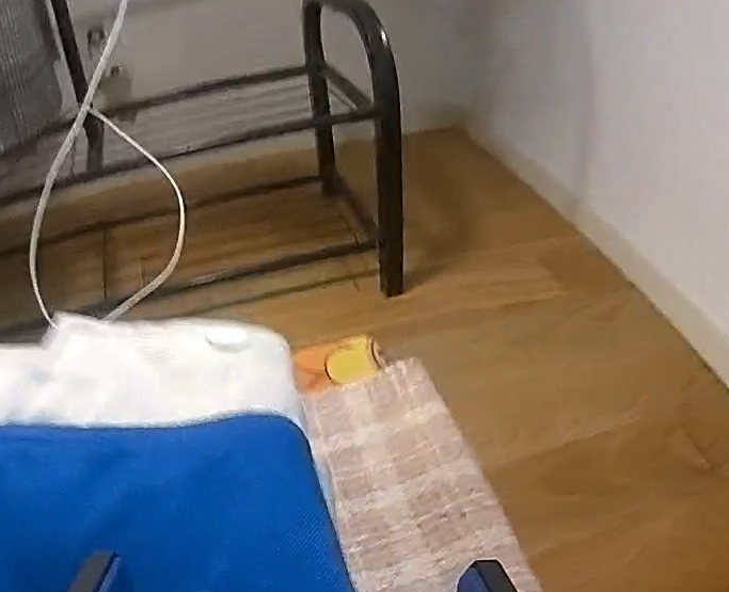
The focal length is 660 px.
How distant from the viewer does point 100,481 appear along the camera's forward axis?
0.152 metres

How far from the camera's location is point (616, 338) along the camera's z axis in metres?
0.835

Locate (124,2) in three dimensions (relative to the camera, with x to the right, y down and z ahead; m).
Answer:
(-0.382, -0.507, 0.981)

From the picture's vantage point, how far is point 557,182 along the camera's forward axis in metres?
1.093

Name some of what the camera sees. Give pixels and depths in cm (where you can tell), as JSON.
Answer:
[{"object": "wooden floor", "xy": [653, 441], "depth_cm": 69.5}, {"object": "black metal rack", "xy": [344, 120]}]

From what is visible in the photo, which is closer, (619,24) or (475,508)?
(475,508)

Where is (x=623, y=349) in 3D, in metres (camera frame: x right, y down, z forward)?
(0.342, 0.061, 0.819)

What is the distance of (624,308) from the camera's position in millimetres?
885

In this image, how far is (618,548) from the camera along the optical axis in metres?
0.589

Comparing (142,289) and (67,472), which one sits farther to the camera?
(142,289)

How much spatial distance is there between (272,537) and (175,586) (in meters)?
0.026

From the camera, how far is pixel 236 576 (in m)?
0.138

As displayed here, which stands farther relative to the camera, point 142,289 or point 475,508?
point 142,289

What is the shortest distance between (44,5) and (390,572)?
2.322ft

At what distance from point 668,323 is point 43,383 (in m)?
0.860

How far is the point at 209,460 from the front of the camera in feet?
0.532

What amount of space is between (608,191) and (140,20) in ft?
2.700

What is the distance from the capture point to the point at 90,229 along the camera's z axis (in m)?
1.022
